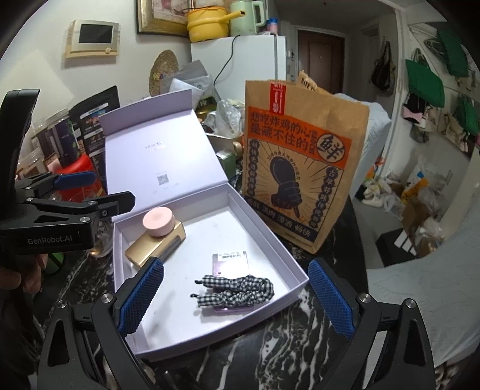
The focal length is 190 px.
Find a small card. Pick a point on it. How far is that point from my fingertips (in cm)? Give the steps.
Where the fingertips would meet: pixel (238, 255), depth ~ 12.9 cm
Small card: pixel (230, 262), depth ~ 25.3 cm
Forward = object depth - fingertip depth = 25.3 - 12.9 = 12.4 cm
Right of the fingertips ~ -1.0 cm
Down from the fingertips ~ 4.5 cm
Total distance = sqrt(forward**2 + right**2 + down**2) = sqrt(12.4**2 + (-1.0)**2 + 4.5**2) = 13.2 cm
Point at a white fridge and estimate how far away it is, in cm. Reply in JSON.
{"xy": [249, 63], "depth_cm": 73.2}
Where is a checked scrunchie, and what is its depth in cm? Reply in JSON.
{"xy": [237, 289], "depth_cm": 20.2}
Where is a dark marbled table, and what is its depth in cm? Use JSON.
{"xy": [270, 344], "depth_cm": 17.7}
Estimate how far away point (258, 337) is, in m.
0.19
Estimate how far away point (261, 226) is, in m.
0.26
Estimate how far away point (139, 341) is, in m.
0.16
